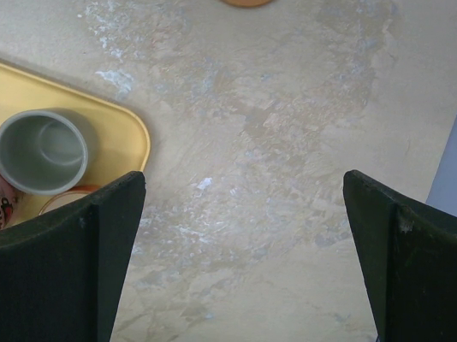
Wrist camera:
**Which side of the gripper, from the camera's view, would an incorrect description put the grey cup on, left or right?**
Right

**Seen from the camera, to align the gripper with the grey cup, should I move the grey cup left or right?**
Right

